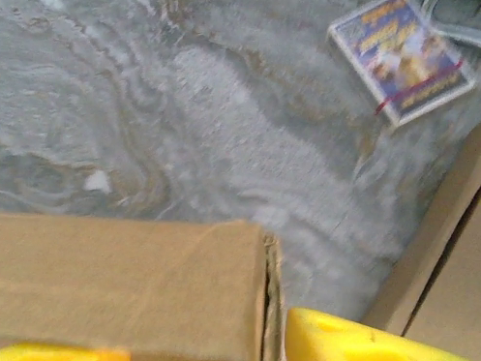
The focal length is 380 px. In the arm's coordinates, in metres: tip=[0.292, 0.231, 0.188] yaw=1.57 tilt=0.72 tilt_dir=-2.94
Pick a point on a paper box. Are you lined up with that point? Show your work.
Paper box: at (444, 297)
Spot straight below the gripper: (253, 302)
Offset right in the picture ≈ 0.100 m
Offset up in the picture ≈ 0.002 m
Picture right, in the arm's axes = (cos(yaw), sin(yaw)) = (cos(1.57), sin(1.57)) = (0.001, 1.000)
Picture up, in the arm's axes = (-sin(yaw), cos(yaw)) = (-1.000, 0.001)
Move = offset right · picture right + offset up · picture up = 0.100 · (0.001, 1.000) + 0.002 · (-1.000, 0.001) = (-0.002, 0.100) m
Goal = tip + move = (0.292, 0.231) + (-0.002, 0.100) = (0.290, 0.331) m
Length of the move = √((-0.002)² + 0.100²) = 0.100 m
Lined up (within 0.02 m)? 0.100 ≥ 0.02, so no
